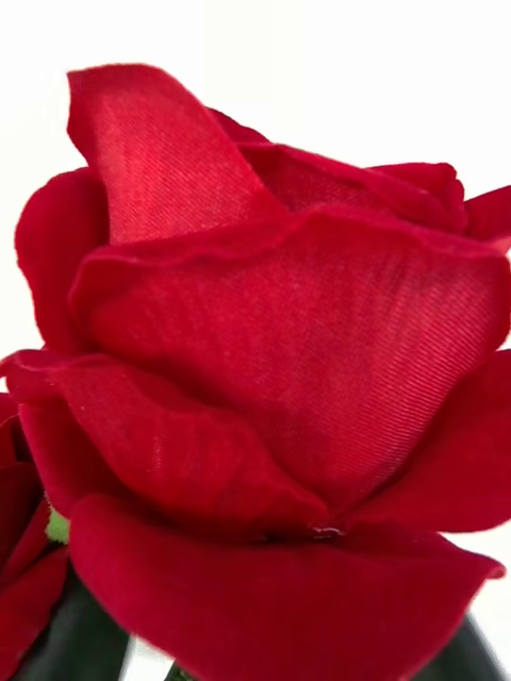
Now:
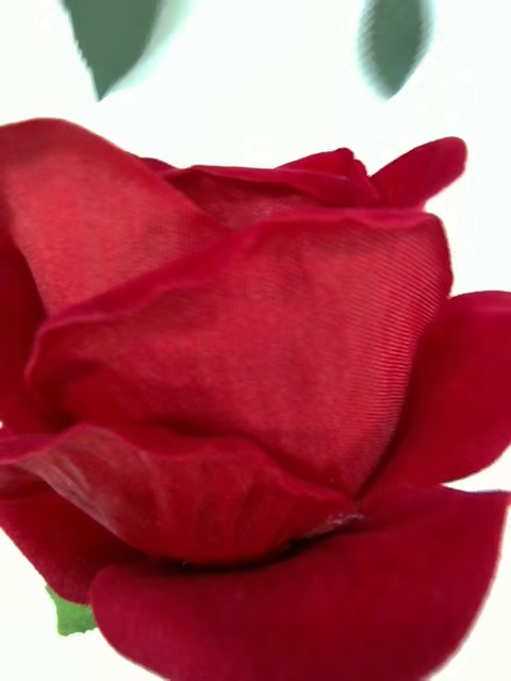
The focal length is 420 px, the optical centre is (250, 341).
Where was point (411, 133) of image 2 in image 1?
out of view
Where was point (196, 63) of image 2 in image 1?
out of view
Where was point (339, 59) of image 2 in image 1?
out of view
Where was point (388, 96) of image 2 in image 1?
out of view
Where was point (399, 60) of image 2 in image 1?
out of view
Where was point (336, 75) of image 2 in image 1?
out of view
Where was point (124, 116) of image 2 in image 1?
out of view
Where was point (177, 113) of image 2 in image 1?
out of view
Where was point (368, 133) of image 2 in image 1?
out of view
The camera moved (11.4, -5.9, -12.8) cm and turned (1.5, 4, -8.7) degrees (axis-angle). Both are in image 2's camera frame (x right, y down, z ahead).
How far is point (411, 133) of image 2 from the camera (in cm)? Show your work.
Same point in image 1: out of view, so can't triangulate
Depth ≈ 17.7 cm
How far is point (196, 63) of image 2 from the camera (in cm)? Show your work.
Same point in image 1: out of view, so can't triangulate
Depth ≈ 18.3 cm
